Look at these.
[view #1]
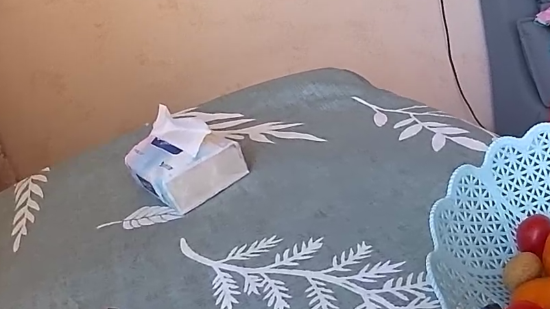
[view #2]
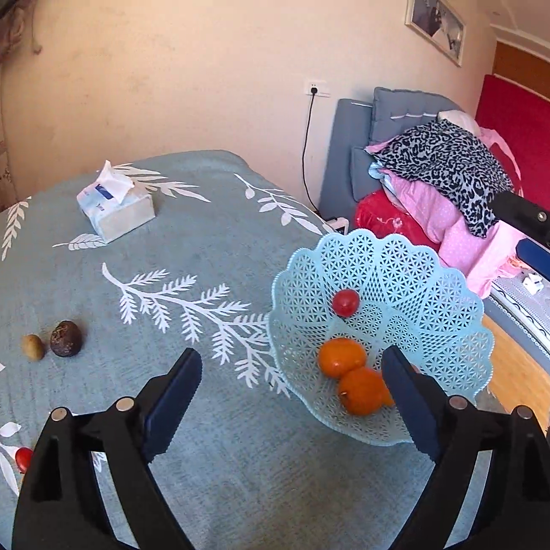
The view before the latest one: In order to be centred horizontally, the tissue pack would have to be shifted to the right.
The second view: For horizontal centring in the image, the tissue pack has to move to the right.
